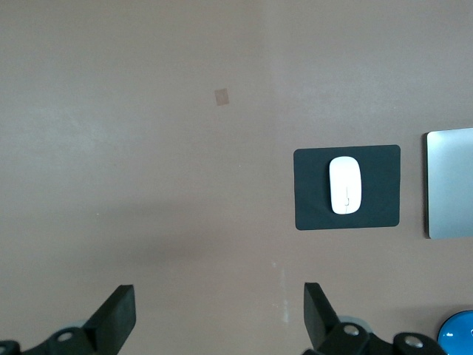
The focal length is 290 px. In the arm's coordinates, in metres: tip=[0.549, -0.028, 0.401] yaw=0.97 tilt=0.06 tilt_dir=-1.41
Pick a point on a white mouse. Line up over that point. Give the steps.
White mouse: at (345, 177)
Where the gripper would land: (242, 185)
Gap right in the image ≈ 0.198 m
Gap up in the image ≈ 0.016 m
Image right, in the arm's axes = (cos(yaw), sin(yaw)) = (cos(0.97), sin(0.97)) = (0.565, 0.825)
Image up, in the arm's axes = (-sin(yaw), cos(yaw)) = (-0.825, 0.565)
Move = gap right × image right + gap up × image up = 0.198 × (0.565, 0.825) + 0.016 × (-0.825, 0.565) = (0.099, 0.172) m
New position = tip + move = (0.549, -0.028) + (0.099, 0.172) = (0.648, 0.144) m
Distance to move = √(0.099² + 0.172²) = 0.198 m
Already lined up (within 0.02 m)? 0.198 ≥ 0.02, so no
